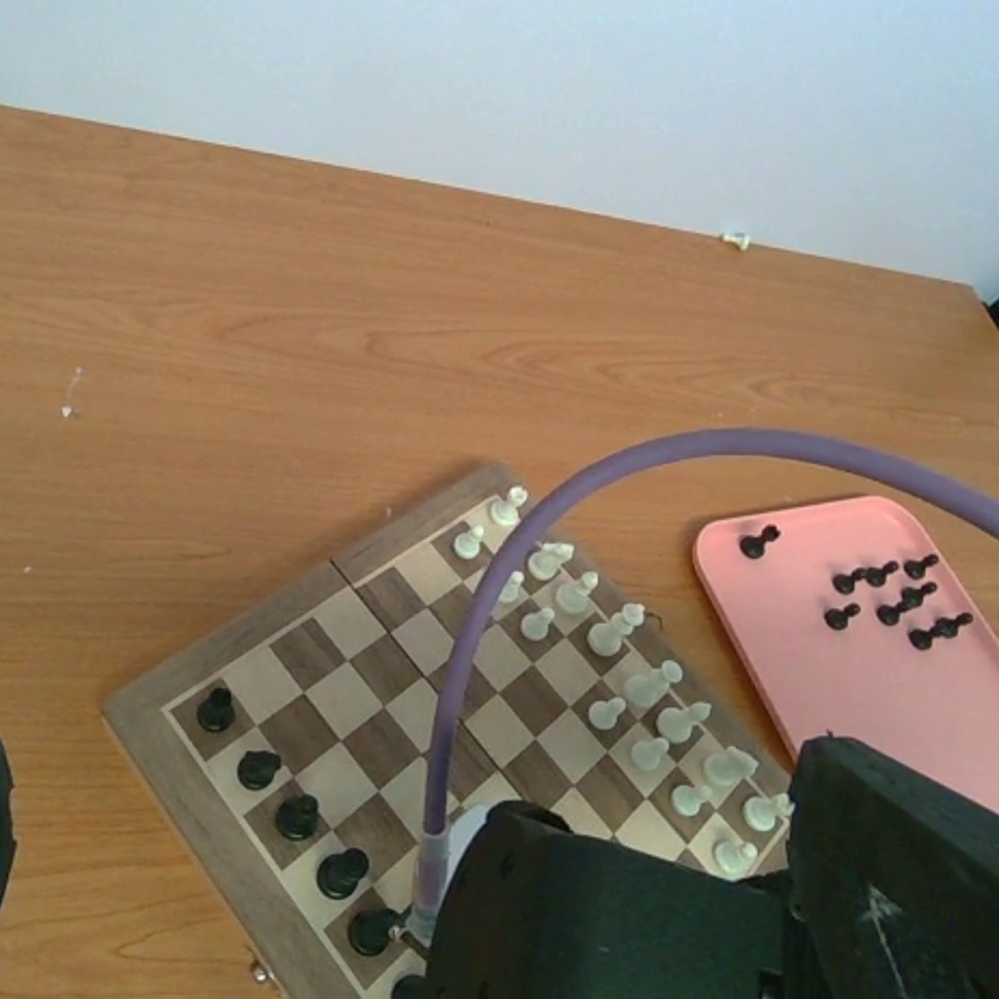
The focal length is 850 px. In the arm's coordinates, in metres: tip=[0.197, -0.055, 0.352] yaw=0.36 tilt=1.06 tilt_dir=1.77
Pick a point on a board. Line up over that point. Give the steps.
Board: at (333, 665)
Going straight down, the gripper lands at: (189, 988)
Error right in the image ≈ 0.052 m
Error up in the image ≈ 0.147 m
Image right, in the arm's axes = (cos(yaw), sin(yaw)) = (cos(0.36), sin(0.36)) = (0.936, 0.352)
Image up, in the arm's axes = (-sin(yaw), cos(yaw)) = (-0.352, 0.936)
Move = error right × image right + error up × image up = 0.052 × (0.936, 0.352) + 0.147 × (-0.352, 0.936) = (-0.003, 0.156) m
Target = tip + move = (0.197, -0.055) + (-0.003, 0.156) = (0.194, 0.101) m
Distance to move = √((-0.003)² + 0.156²) = 0.156 m
Already lined up (within 0.02 m)? 0.156 ≥ 0.02, so no
